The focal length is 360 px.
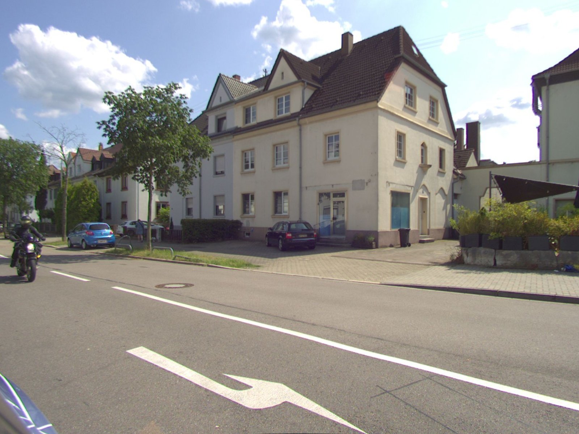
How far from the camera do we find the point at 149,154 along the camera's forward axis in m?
15.4

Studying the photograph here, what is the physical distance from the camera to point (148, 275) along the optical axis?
10.4 m

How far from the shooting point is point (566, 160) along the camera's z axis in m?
22.3

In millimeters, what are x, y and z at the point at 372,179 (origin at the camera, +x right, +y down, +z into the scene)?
(4213, -1833, 18081)

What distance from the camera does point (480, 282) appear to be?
27.8 ft

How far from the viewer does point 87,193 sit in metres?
36.3

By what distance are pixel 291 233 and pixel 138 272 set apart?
736 centimetres

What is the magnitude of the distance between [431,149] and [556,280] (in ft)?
50.6

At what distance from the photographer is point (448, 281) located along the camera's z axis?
8.71m

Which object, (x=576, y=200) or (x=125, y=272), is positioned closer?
(x=125, y=272)

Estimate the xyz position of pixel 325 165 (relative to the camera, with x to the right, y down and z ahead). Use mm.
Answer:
(2015, -2823, 20223)

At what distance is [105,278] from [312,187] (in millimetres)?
13148

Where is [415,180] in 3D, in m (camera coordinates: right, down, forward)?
(7.36, -2.08, 20.84)

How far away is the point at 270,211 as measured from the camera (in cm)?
2343

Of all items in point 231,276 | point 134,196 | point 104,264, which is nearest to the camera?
point 231,276

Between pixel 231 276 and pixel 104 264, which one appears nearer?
pixel 231 276

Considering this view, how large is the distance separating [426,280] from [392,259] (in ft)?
15.6

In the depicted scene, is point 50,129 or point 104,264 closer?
point 104,264

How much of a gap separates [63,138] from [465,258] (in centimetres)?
2404

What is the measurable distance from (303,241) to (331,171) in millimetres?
4975

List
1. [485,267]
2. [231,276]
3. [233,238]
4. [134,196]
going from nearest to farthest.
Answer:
1. [231,276]
2. [485,267]
3. [233,238]
4. [134,196]

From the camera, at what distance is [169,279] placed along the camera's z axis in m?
9.81

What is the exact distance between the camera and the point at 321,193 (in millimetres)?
20418
